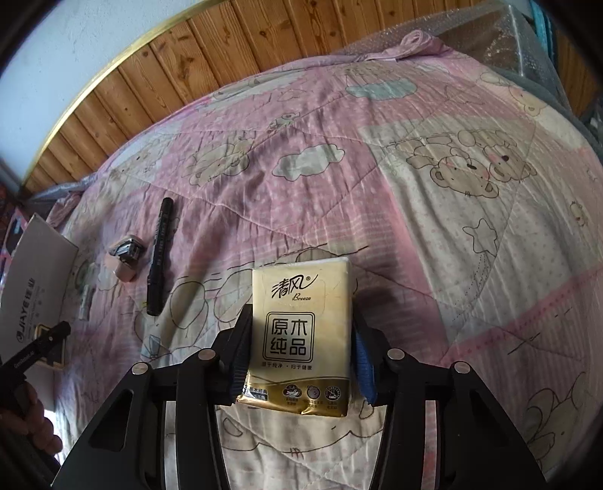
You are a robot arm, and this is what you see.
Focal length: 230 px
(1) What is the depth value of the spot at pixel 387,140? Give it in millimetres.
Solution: It's roughly 191 millimetres from the lens.
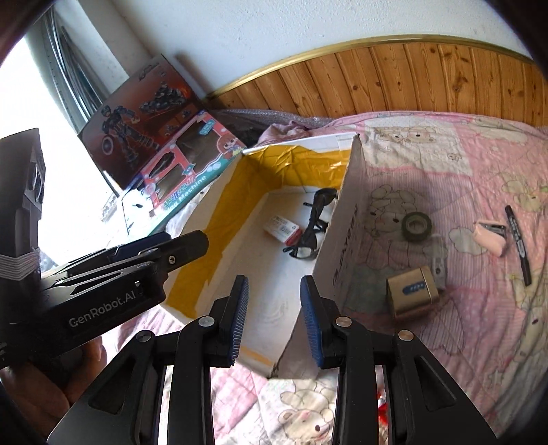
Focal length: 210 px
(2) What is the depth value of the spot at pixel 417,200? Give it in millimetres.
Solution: It's roughly 281 millimetres from the lens.
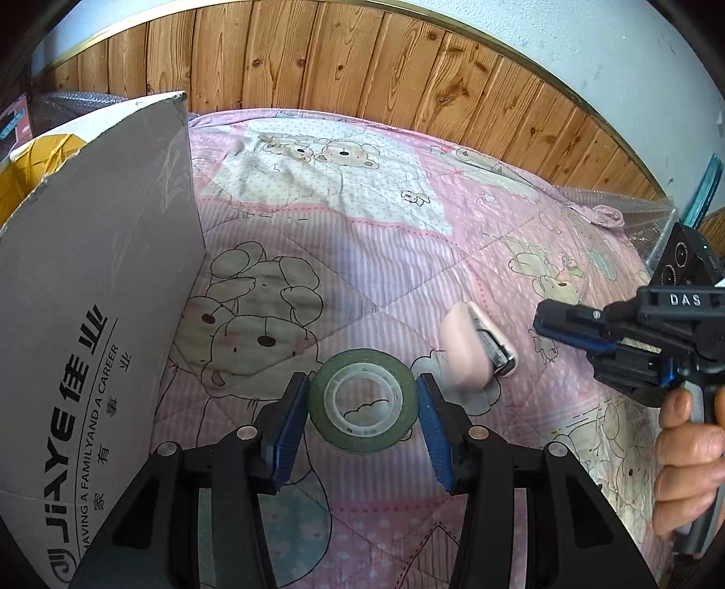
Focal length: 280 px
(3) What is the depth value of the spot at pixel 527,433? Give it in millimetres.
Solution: It's roughly 154 millimetres from the lens.
